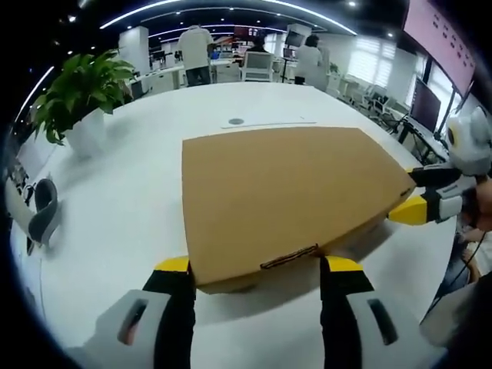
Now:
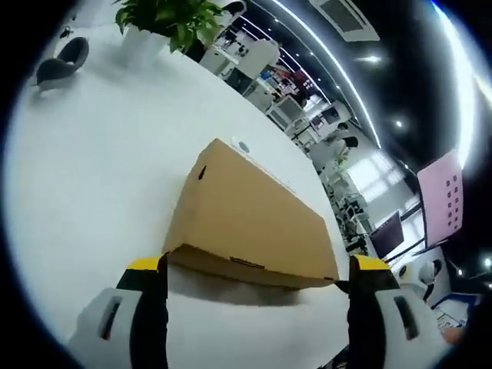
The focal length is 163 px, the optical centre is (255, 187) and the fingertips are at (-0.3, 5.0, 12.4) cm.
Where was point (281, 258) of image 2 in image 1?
[338, 211]
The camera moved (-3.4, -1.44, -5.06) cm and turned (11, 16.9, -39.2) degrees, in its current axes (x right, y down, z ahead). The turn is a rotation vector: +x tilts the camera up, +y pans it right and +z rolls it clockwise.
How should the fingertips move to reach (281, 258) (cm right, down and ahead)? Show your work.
Match in image 1: (338, 211)
Lens distortion: small
With the camera's turn undone = (338, 211) rotated by (-11, -16.9, 39.2) degrees = (248, 271)
Shift in x = 248 - 281 = -33 px
Pixels from centre = 248 - 255 = -7 px
Depth = (focal length · move right - pixels from centre · move ahead) / shift = (163 · (-3.4) - (-7) · (-5.06)) / (-33) = (-554.2 - 35.42) / (-33) = -589.62 / (-33) = 17.9 cm
Right of the camera ≈ 3.1 cm
Down from the camera ≈ 8.4 cm
From the fingertips = (right, down, depth) - fingertips = (3.1, 8.4, 17.9) - (-0.3, 5.0, 12.4) = (3.4, 3.4, 5.5) cm
Would closing now pinch that exact spot? no
